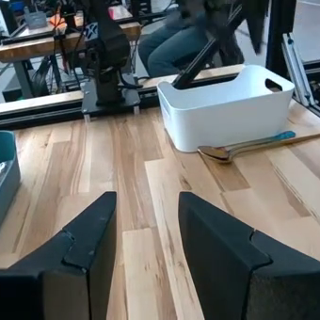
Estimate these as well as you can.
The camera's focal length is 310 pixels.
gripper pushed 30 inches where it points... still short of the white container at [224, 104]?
Nope
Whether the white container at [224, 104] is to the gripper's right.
Yep
